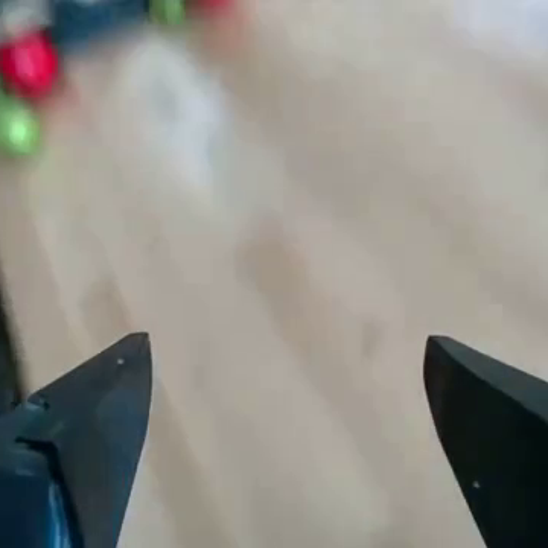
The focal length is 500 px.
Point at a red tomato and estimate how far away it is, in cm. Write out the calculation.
Pixel: (26, 60)
Opposite edges: (4, 79), (55, 54)
Size in the image = √((55 − 4)² + (79 − 54)²) = 57 px
Real size ≈ 6.6 cm
Distance = focal length × real size / size in the image = 500 × 6.6 / 57 = 57.9 cm
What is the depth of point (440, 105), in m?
0.442
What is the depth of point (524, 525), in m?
0.073
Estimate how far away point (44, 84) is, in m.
0.588
